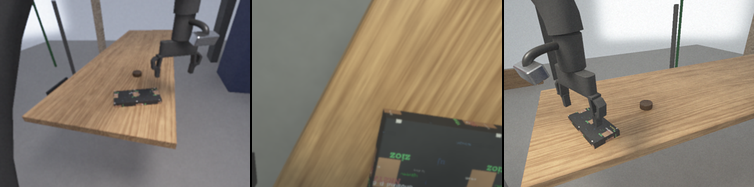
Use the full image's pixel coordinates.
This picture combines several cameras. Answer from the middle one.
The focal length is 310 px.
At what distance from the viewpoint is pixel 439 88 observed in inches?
10.62

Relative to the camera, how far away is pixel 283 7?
101.8cm

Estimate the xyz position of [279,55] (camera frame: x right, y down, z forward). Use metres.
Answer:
(-0.347, -0.135, 1.072)

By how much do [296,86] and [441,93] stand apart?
0.916 m

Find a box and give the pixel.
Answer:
(462, 165)

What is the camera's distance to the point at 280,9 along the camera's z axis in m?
1.019

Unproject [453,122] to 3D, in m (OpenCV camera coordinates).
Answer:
(0.065, 0.024, 0.271)

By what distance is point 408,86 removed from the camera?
0.874 ft

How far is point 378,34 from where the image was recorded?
0.249 metres

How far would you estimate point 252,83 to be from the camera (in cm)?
109.7

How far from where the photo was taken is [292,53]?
3.522 ft

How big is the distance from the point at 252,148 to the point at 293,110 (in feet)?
0.754

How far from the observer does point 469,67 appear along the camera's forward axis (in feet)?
0.871
